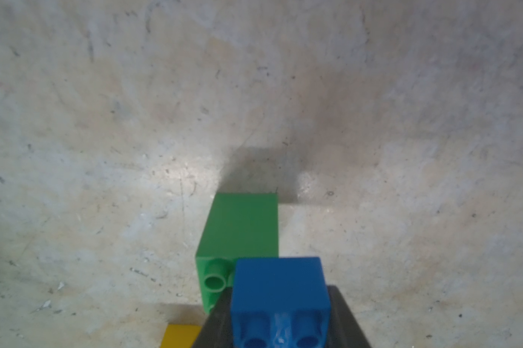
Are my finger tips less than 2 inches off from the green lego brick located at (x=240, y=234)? Yep
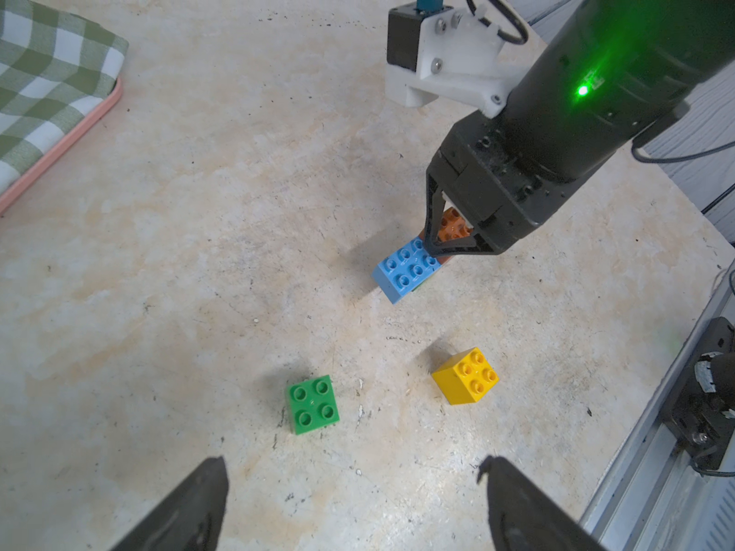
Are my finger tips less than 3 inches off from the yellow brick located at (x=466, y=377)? Nope
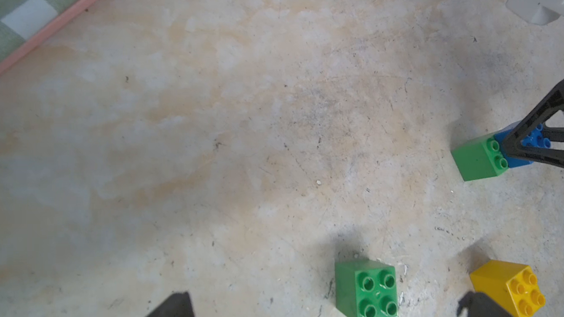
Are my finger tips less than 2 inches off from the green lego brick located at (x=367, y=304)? Nope
